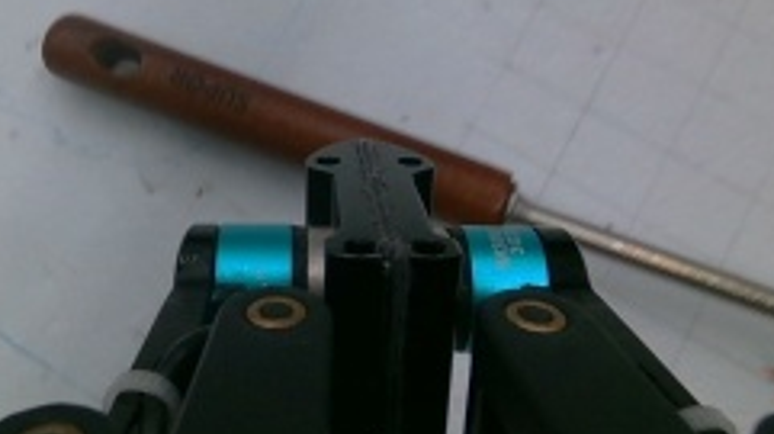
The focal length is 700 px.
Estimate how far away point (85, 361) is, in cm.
18.3
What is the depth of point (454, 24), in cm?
19.0
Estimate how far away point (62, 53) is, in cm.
18.0
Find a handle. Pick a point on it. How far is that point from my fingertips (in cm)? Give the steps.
Where the fingertips would meet: at (355, 212), depth ≈ 11.4 cm
Handle: at (97, 56), depth ≈ 17.8 cm
Ahead = object depth - fingertip depth = 17.8 - 11.4 = 6.4 cm
Right of the fingertips ≈ -6.0 cm
Down from the fingertips ≈ -3.6 cm
Total distance = √(ahead² + right² + down²) = √(6.4² + (-6.0)² + (-3.6)²) = 9.5 cm
